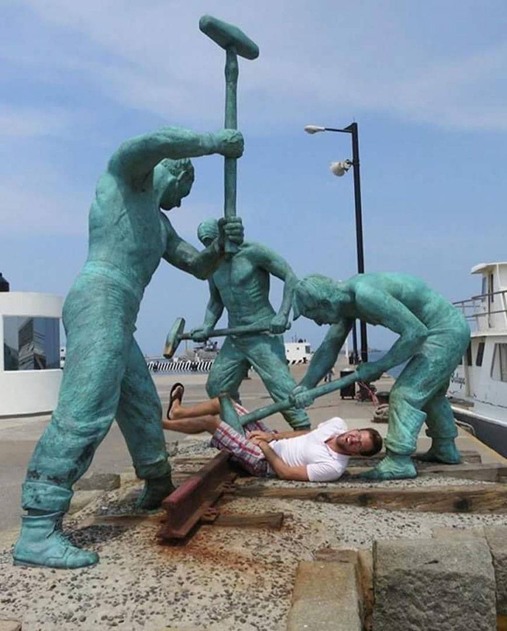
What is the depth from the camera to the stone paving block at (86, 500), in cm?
539.8
